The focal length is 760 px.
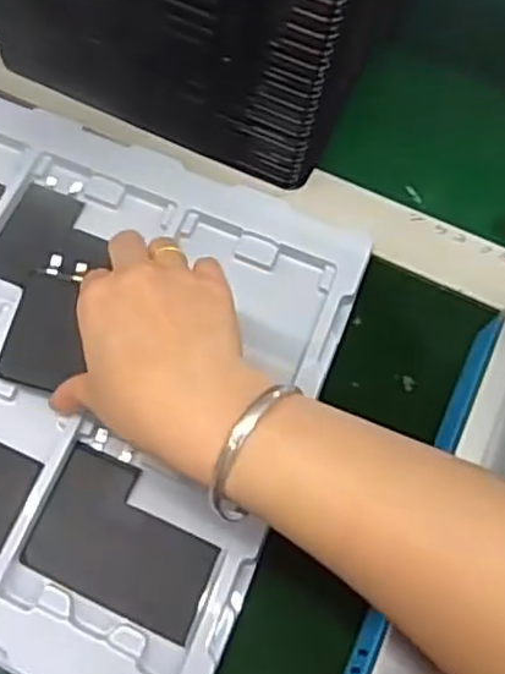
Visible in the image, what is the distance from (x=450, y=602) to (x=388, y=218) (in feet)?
0.869

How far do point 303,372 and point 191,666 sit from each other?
150mm

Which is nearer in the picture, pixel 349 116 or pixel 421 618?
pixel 421 618

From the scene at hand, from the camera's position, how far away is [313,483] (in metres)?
0.270

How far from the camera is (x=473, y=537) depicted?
0.829ft

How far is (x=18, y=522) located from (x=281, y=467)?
17.3cm

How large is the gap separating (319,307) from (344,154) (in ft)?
0.386

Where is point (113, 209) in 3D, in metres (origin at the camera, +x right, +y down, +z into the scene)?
(-0.085, -0.077, 0.452)

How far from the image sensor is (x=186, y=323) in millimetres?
322

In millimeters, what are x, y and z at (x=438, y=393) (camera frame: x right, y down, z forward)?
(98, 28, 439)

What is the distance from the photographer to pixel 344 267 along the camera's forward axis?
1.463 feet

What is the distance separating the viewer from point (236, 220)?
0.451 metres

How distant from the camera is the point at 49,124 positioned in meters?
0.461

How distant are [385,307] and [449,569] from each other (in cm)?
21.9

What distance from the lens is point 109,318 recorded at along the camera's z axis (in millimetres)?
329

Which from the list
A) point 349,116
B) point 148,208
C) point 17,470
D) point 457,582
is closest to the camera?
point 457,582

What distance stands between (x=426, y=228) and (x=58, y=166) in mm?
227

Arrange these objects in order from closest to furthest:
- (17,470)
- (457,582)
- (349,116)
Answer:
1. (457,582)
2. (17,470)
3. (349,116)

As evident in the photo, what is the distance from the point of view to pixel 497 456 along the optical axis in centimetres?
36.2

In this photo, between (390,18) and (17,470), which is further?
(390,18)

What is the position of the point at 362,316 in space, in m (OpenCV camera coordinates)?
(0.061, -0.014, 0.450)

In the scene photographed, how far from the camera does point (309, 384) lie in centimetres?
42.0

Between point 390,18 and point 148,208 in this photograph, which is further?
point 390,18
